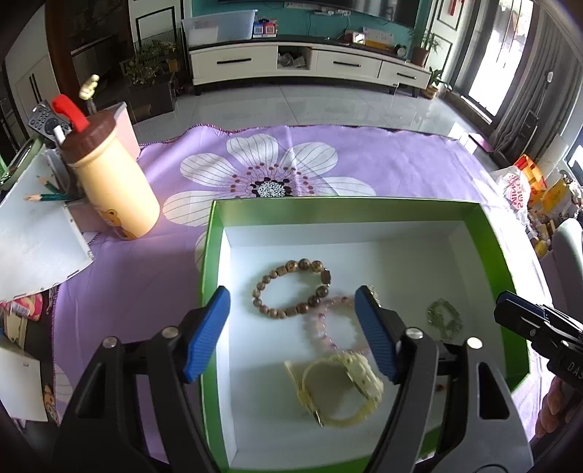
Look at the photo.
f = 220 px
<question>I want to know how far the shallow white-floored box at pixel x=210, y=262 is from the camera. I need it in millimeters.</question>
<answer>140</answer>
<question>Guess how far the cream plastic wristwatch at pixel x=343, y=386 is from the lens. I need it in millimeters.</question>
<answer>152</answer>
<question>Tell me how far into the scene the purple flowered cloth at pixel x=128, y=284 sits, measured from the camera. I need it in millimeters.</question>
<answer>184</answer>
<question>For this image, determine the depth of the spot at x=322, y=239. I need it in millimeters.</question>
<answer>217</answer>
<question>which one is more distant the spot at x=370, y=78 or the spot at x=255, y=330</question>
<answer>spot at x=370, y=78</answer>
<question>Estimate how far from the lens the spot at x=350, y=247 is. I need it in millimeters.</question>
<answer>226</answer>
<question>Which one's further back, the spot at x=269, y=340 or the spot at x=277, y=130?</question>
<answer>spot at x=277, y=130</answer>
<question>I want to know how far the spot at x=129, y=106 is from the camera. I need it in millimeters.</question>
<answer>1036</answer>
